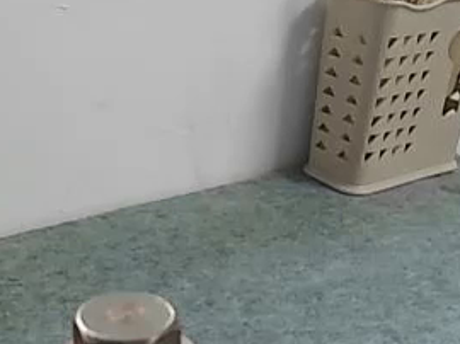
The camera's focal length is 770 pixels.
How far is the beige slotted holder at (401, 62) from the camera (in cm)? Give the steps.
Physical size ≈ 16.2 cm
Edges: (389, 186), (411, 3)
Size in the image = √((411 − 389)² + (186 − 3)²) = 184 px
Distance from the camera = focal length × physical size / size in the image = 770 × 16.2 / 184 = 67.8 cm
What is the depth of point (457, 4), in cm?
65.6
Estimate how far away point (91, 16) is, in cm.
52.6
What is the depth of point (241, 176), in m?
0.682
